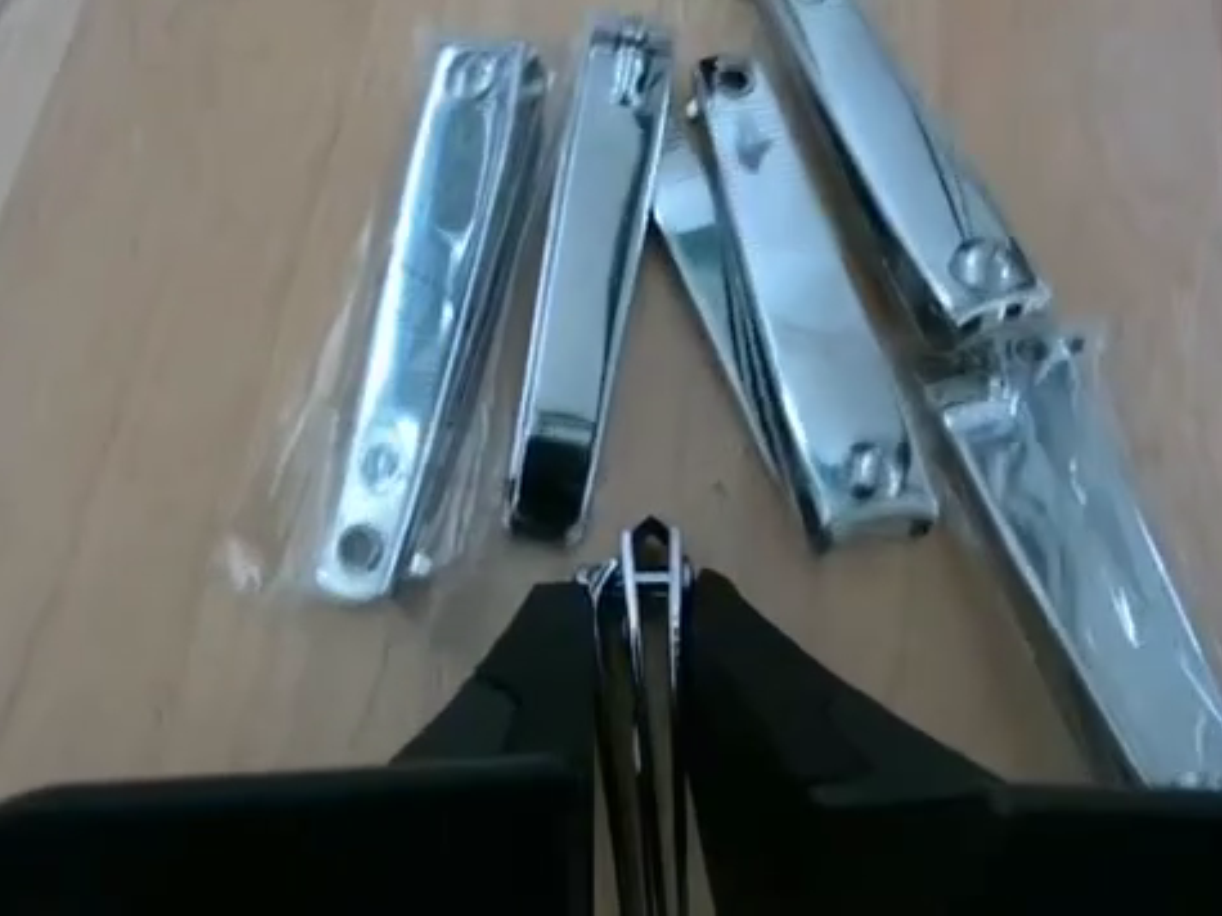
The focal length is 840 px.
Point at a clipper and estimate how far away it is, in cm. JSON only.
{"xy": [459, 232], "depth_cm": 11.1}
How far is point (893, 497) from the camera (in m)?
0.101
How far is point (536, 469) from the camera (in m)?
0.103
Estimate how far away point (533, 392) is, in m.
0.105
